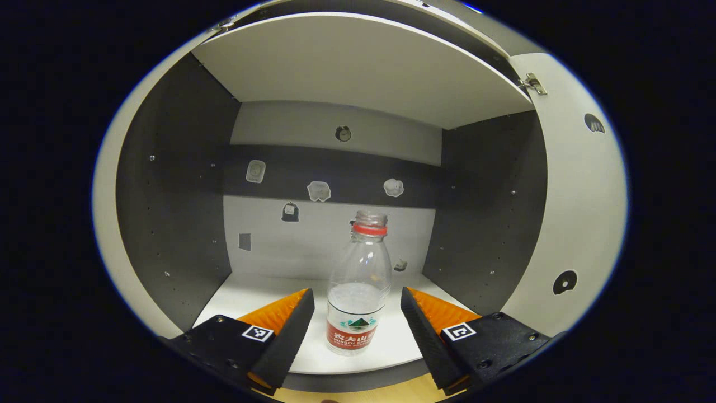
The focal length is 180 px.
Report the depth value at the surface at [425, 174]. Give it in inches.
15.4in
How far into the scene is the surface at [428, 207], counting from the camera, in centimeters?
40.7cm
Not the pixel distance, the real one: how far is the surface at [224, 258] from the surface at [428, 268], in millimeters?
487mm
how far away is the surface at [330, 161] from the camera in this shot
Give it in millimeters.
335mm
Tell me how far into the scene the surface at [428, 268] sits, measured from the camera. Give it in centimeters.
41.3cm
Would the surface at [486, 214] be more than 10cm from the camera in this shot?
Yes
